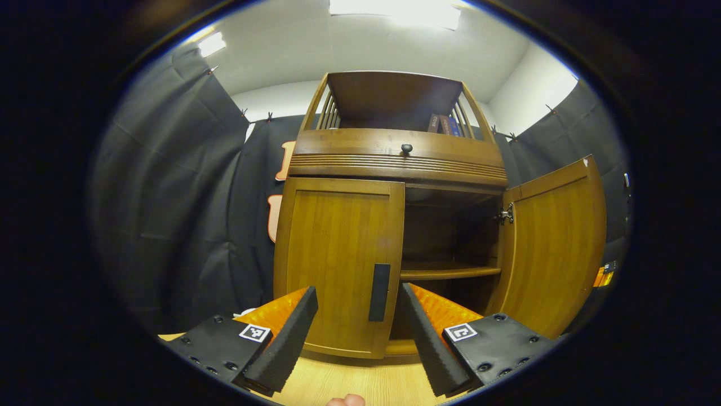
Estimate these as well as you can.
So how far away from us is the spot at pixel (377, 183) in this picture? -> 399 millimeters
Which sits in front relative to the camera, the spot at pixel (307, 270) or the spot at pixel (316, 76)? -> The spot at pixel (307, 270)
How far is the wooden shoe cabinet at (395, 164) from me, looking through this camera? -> 408 millimeters
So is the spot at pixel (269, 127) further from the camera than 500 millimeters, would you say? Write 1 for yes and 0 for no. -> 1
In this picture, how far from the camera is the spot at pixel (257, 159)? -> 1063 millimeters
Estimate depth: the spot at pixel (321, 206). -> 404 millimeters
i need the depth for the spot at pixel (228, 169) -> 941 millimeters
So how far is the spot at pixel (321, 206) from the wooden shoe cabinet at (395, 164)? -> 204 millimeters
